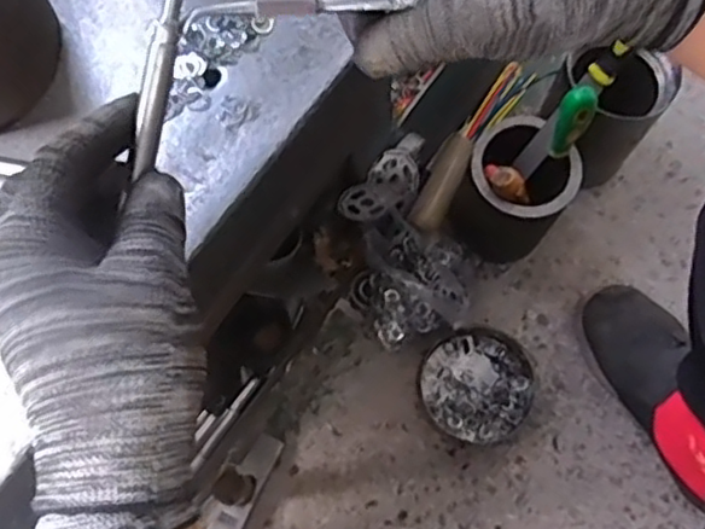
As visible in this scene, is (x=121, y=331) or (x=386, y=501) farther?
(x=386, y=501)

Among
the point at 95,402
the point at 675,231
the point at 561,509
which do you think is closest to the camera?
the point at 95,402

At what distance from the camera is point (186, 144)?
1.482 ft

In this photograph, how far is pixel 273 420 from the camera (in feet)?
2.718

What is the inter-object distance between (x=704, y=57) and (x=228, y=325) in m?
0.534

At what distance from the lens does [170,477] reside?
0.268m

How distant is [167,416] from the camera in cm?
26.8

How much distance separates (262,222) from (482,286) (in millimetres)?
285

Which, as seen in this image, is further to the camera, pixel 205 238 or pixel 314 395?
pixel 314 395

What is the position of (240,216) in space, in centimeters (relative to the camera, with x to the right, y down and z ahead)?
(-10.8, -4.6, 72.8)

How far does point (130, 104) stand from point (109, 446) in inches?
5.46

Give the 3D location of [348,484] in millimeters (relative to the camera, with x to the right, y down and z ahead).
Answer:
(-5, 238, 814)

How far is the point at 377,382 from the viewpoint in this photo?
2.776ft

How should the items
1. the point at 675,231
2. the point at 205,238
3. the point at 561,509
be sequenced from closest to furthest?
1. the point at 205,238
2. the point at 561,509
3. the point at 675,231

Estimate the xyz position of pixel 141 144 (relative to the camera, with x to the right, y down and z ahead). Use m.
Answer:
(-0.089, -0.051, 0.318)

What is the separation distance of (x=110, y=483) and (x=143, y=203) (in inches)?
4.31

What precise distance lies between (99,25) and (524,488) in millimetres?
619

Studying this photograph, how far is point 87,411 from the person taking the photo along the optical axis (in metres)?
0.259

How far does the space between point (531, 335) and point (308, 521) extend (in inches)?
12.68

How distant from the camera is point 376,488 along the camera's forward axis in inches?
32.02

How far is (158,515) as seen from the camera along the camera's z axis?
264 mm

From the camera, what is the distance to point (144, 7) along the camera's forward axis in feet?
1.584

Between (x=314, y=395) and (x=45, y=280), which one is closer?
(x=45, y=280)
